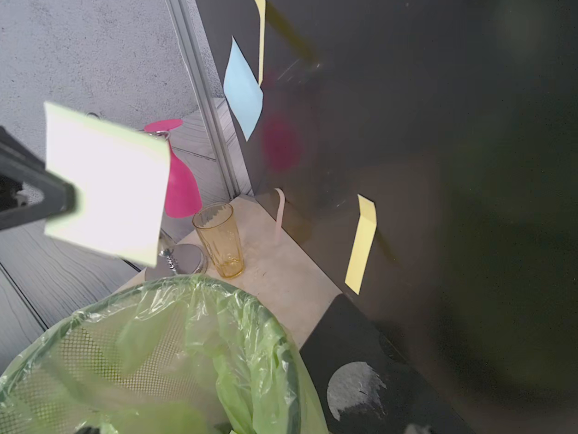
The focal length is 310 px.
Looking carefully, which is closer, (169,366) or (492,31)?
(492,31)

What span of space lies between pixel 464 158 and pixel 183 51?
0.690 meters

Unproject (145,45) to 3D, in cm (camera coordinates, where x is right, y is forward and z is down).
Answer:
(-30.1, 64.6, -32.6)

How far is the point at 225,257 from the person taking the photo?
0.603 meters

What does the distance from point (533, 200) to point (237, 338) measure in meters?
0.214

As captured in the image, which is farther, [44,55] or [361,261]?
[44,55]

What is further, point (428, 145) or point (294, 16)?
point (294, 16)

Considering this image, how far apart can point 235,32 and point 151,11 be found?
0.433 meters

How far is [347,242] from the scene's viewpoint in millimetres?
284

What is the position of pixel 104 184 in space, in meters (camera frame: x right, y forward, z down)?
(-0.109, 0.175, -0.017)

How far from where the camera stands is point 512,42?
0.118 meters

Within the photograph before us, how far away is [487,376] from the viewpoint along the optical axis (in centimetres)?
18.3

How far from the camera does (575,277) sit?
0.404ft

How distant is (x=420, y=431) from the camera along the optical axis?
8.5 cm

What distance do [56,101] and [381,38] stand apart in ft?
2.092

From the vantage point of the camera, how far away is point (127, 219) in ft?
0.586

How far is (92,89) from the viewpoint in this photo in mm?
600

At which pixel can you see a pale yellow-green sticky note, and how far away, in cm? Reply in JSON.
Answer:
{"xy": [104, 185], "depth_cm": 17.5}

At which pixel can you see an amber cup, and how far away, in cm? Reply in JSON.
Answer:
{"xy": [219, 239], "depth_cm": 57.3}
